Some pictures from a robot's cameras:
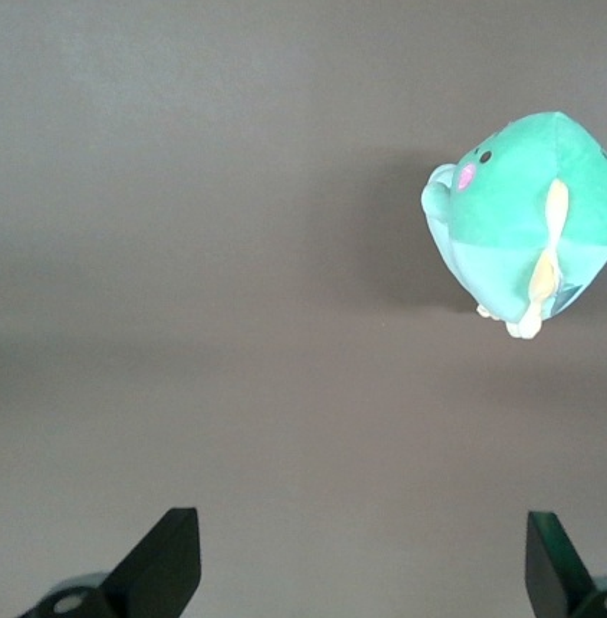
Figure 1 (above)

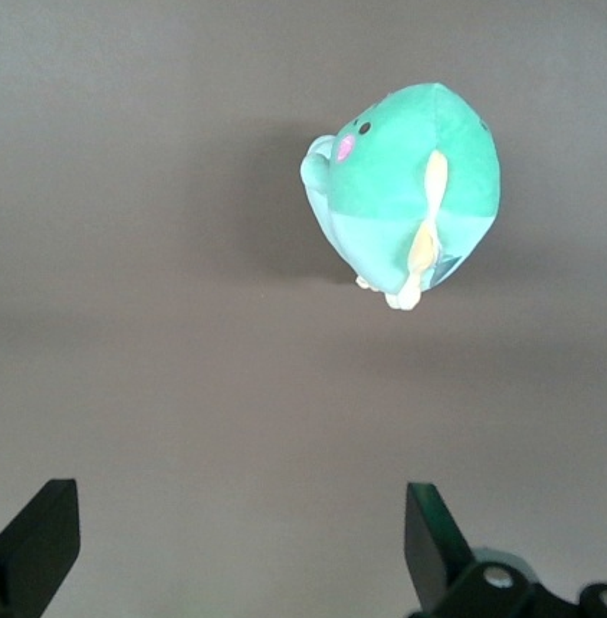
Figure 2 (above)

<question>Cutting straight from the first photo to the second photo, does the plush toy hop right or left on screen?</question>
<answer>left</answer>
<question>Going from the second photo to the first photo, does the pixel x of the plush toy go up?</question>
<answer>yes</answer>
